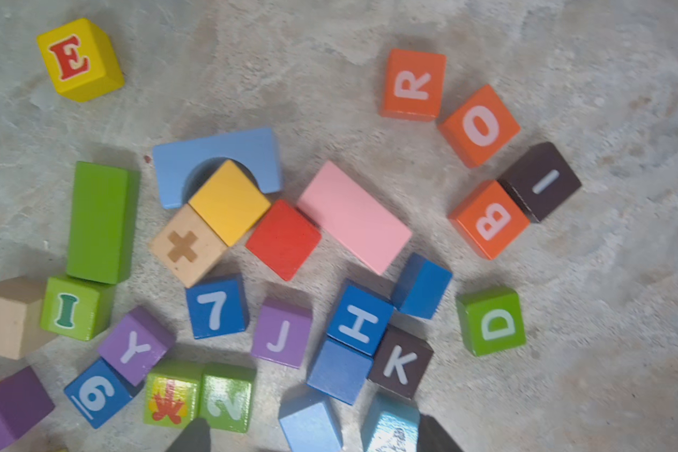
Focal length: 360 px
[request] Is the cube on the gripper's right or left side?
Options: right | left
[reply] right
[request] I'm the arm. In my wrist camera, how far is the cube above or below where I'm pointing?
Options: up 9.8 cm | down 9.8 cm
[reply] down 9.8 cm
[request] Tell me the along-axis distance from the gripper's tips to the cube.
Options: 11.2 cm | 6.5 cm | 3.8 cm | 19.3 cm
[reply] 6.5 cm
